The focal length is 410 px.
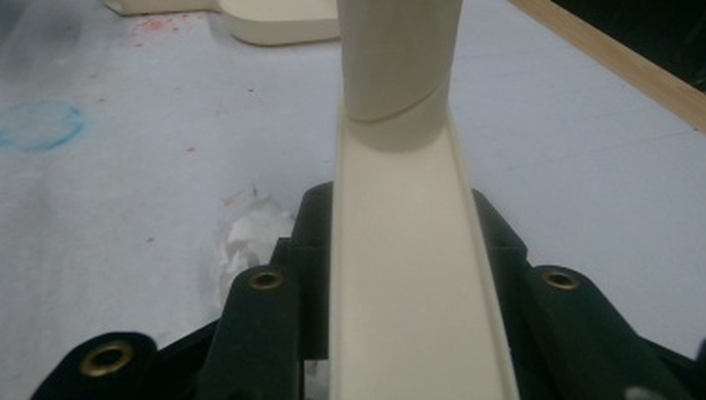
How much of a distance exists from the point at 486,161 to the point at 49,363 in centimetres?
21.1

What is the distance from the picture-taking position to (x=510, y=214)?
199mm

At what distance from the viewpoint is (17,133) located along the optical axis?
0.209 m

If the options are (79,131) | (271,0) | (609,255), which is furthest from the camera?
(271,0)

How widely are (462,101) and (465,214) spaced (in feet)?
0.653

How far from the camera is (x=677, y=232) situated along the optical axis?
200 mm

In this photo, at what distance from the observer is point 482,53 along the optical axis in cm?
31.9

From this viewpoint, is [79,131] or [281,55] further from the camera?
[281,55]

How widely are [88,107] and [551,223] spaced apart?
25.7cm

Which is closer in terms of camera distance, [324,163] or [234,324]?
[234,324]

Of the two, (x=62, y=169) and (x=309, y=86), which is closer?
(x=62, y=169)

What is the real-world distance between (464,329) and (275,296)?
0.105 ft

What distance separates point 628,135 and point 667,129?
0.109ft

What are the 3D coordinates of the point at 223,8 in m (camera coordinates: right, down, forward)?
(-0.092, -0.136, 0.290)

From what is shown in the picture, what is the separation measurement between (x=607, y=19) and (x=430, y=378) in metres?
1.461

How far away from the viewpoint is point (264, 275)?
0.074 meters

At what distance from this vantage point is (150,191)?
0.620 feet

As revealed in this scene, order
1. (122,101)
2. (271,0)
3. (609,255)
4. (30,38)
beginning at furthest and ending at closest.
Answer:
(271,0) > (30,38) > (122,101) > (609,255)

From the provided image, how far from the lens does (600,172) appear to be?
0.227m

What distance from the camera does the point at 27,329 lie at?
0.140 m

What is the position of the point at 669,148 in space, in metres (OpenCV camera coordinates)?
(0.197, -0.032, 0.250)

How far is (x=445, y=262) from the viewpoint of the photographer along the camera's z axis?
0.077 meters

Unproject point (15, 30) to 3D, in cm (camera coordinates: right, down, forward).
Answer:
(-23.3, -11.7, 28.2)
